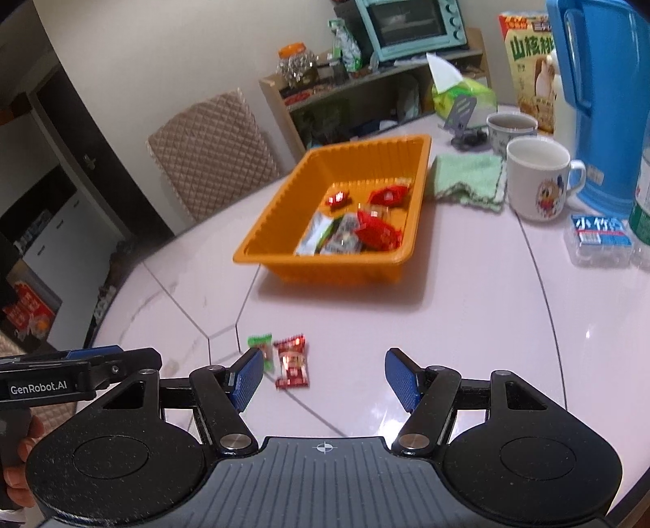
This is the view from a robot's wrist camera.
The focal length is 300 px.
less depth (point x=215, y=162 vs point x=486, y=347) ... Point x=486, y=347.
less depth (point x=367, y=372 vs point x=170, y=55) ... Point x=367, y=372.
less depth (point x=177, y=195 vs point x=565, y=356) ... Point x=565, y=356.
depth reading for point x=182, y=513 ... 3 cm.
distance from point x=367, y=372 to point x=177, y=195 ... 113 cm.
